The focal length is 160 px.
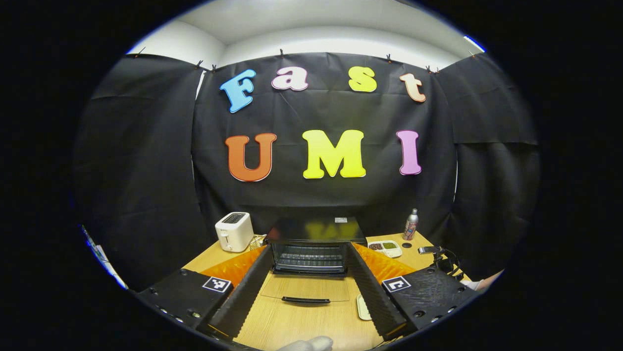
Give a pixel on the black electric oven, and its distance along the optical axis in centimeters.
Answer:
(313,234), 46.3 centimeters

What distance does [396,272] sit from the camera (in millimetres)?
75

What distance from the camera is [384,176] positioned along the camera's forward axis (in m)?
0.779

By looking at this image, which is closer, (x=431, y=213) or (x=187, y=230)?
(x=187, y=230)

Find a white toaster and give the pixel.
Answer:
(234, 231)

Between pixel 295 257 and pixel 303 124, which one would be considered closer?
pixel 295 257

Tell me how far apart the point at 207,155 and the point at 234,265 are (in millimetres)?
901

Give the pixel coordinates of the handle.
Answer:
(306, 300)

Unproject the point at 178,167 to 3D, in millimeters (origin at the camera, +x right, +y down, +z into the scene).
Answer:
(-728, -54, 639)

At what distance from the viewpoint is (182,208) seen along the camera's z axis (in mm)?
652

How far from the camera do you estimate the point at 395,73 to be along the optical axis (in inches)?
28.94

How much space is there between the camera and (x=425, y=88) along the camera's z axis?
688mm

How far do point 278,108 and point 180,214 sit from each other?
34.54 inches

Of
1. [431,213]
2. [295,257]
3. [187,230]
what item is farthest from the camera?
[431,213]

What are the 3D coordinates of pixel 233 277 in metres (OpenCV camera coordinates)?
(-0.051, 0.076, 0.074)

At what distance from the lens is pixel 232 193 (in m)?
0.812

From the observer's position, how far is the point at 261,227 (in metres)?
0.814

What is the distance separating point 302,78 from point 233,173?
746 mm

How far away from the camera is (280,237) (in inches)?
17.47

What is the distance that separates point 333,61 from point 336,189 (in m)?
0.913
